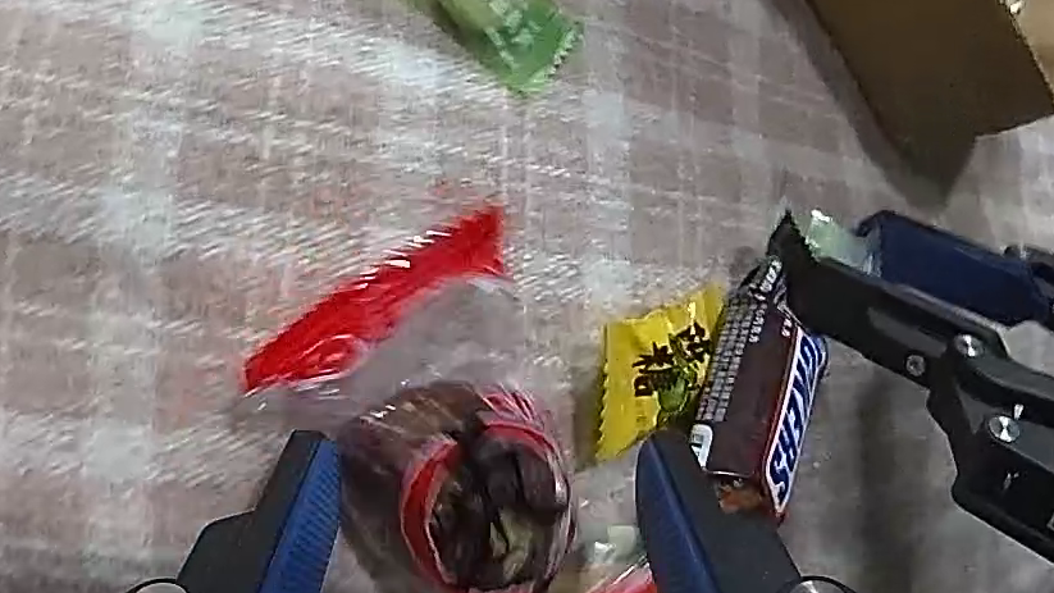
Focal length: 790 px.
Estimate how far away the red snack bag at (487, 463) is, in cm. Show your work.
Actual size ≈ 5.6 cm
Edges: (356, 277), (560, 565)
Apparent size = sqrt((560 - 356)^2 + (565 - 277)^2) = 353 px
Depth = focal length * actual size / apparent size = 790 * 5.6 / 353 = 12.5 cm
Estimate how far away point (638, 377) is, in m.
0.157
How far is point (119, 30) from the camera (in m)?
0.126
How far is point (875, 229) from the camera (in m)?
0.197
